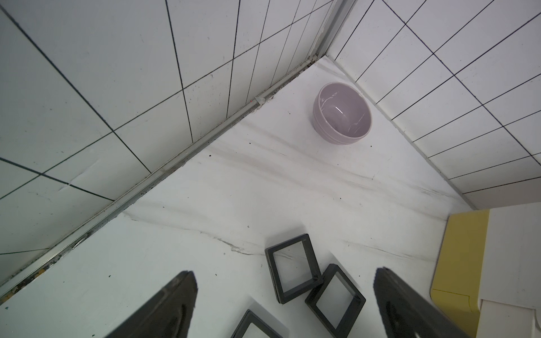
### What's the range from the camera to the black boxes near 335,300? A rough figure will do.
~12 inches

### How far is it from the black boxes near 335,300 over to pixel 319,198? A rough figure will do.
~6 inches

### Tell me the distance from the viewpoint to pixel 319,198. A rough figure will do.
~13 inches

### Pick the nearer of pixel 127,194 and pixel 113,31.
pixel 113,31

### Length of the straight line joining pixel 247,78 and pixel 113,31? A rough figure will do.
~9 inches

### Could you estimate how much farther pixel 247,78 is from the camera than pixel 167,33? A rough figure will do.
~7 inches

